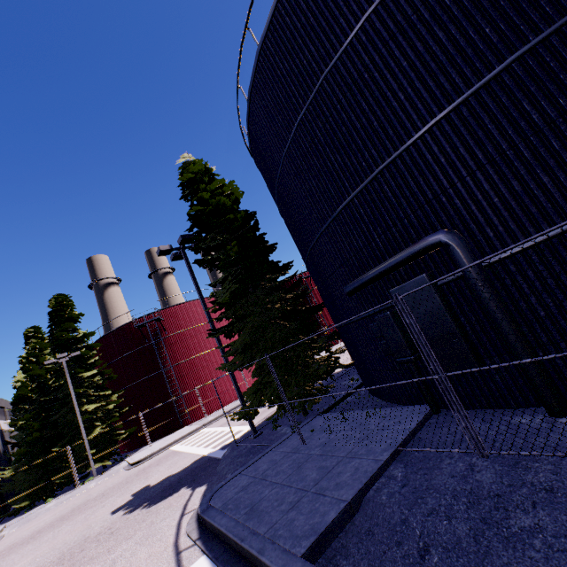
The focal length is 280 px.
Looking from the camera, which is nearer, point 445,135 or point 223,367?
point 445,135

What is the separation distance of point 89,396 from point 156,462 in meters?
12.2

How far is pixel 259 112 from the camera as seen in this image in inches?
417

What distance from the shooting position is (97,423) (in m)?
24.5

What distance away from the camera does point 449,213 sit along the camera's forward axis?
6.09 meters

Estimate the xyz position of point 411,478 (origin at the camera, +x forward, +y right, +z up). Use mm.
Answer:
(5262, 2376, -3626)

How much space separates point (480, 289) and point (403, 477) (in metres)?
3.90

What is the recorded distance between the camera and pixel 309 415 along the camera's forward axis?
482 inches

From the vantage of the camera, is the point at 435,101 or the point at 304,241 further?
the point at 304,241

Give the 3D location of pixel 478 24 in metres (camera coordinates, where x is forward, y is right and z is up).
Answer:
(5.34, 3.68, 4.88)

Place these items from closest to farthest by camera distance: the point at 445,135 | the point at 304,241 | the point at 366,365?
the point at 445,135, the point at 366,365, the point at 304,241

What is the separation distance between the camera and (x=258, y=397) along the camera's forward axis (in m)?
12.0

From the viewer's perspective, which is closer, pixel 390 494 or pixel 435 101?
pixel 390 494

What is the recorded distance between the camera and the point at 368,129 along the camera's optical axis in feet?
23.1

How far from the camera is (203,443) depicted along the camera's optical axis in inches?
681

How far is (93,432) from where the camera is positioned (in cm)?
2384

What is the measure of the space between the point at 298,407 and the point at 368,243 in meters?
7.57

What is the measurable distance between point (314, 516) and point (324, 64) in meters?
10.4

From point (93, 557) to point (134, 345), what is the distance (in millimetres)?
23702

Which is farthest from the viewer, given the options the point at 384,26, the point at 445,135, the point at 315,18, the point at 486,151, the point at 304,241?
the point at 304,241

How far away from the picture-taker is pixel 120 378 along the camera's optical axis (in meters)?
29.8

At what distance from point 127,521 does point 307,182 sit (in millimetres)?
13478

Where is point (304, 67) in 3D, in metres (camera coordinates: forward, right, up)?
(8.08, 0.59, 6.15)
